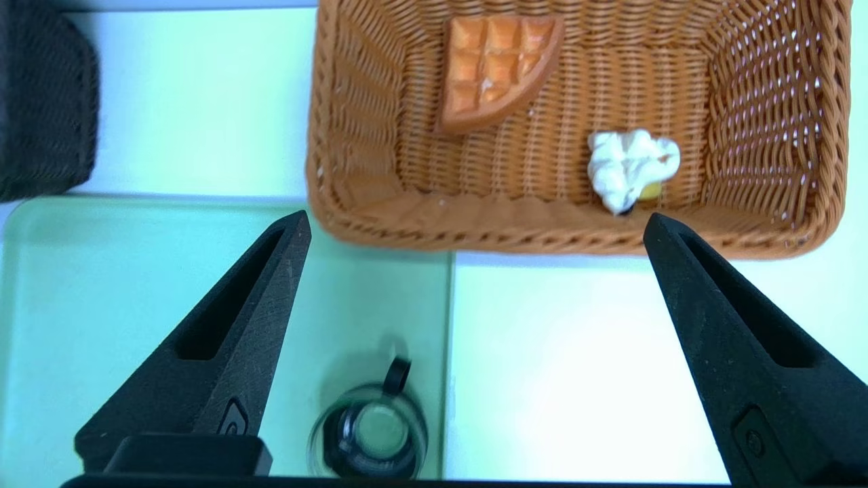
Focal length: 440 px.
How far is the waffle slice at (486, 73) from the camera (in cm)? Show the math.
Real size ≈ 6.7 cm
Edges: (446, 70), (546, 78)
Apparent size = sqrt((546 - 446)^2 + (78 - 70)^2) = 100 px
Distance from the camera = focal length * real size / apparent size = 440 * 6.7 / 100 = 29.5 cm
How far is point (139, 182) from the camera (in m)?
0.373
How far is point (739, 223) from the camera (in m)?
0.252
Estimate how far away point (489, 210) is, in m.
0.290
